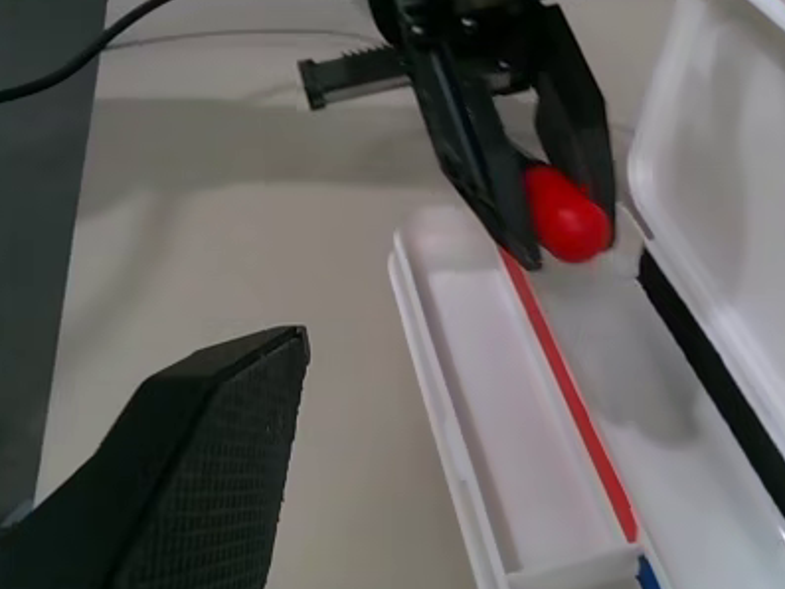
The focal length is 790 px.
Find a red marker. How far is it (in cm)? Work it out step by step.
Location: (572, 228)
Opposite edges: (527, 188), (600, 251)
Span in pixels = sqrt((600 - 527)^2 + (251 - 188)^2) = 96 px
True span: about 2.6 cm
Depth = focal length * true span / span in pixels = 790 * 2.6 / 96 = 21.4 cm
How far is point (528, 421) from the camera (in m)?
0.222
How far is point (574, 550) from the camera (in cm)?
19.3
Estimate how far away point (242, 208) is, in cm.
29.4
